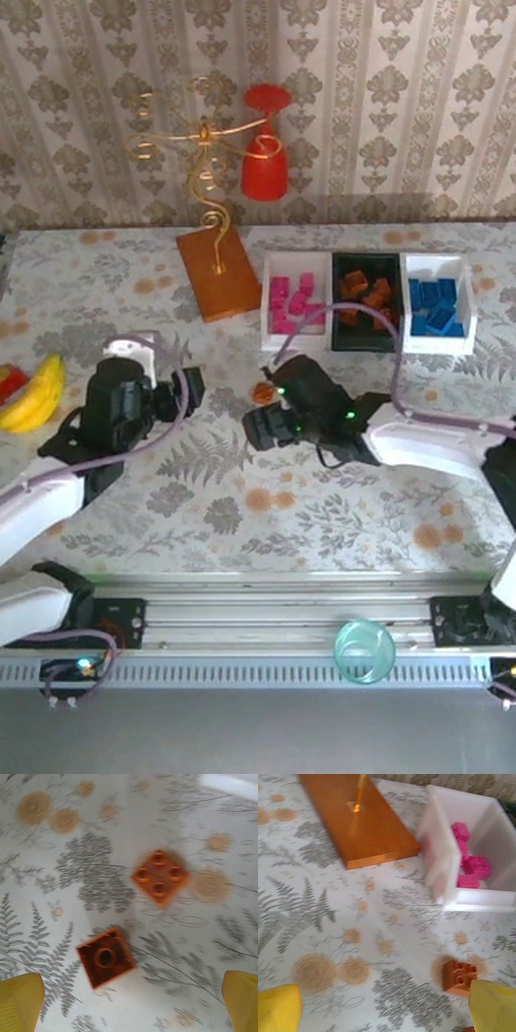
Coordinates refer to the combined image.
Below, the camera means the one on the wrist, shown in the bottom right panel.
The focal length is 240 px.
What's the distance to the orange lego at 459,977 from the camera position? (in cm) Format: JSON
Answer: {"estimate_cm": 24.5}
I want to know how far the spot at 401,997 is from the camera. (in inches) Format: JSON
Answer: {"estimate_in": 9.4}
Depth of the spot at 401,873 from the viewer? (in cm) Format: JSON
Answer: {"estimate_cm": 33.8}
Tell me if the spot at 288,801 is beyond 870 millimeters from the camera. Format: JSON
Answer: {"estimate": false}
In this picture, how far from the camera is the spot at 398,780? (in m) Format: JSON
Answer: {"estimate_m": 0.498}
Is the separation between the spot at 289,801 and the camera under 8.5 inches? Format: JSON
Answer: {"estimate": false}
